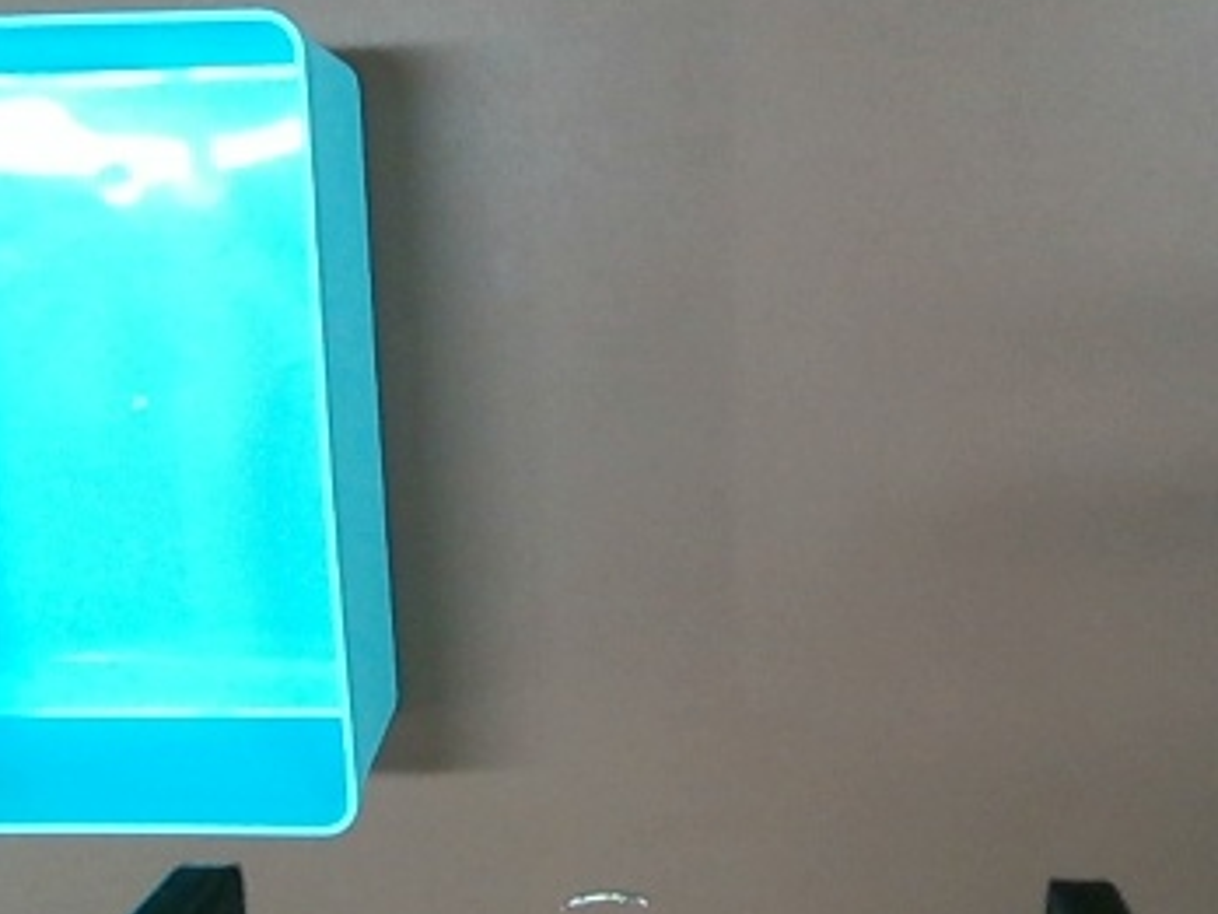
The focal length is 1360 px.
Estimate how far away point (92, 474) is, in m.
0.62
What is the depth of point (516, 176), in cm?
59.5
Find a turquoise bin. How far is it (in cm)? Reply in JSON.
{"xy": [33, 271], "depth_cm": 60.6}
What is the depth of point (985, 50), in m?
0.58
